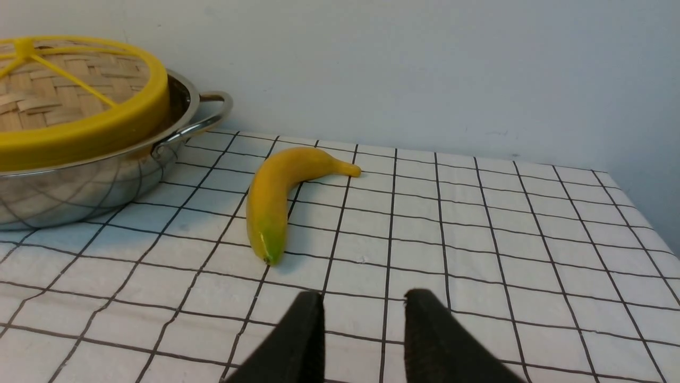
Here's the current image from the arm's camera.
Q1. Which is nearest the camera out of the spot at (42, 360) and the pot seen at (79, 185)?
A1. The spot at (42, 360).

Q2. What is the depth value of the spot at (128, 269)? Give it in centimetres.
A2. ~36.2cm.

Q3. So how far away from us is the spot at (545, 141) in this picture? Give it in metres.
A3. ~0.564m.

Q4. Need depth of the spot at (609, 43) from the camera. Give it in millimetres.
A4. ~494mm.

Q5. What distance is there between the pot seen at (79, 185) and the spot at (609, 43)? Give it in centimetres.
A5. ~50.8cm.

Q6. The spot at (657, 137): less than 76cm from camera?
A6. Yes.

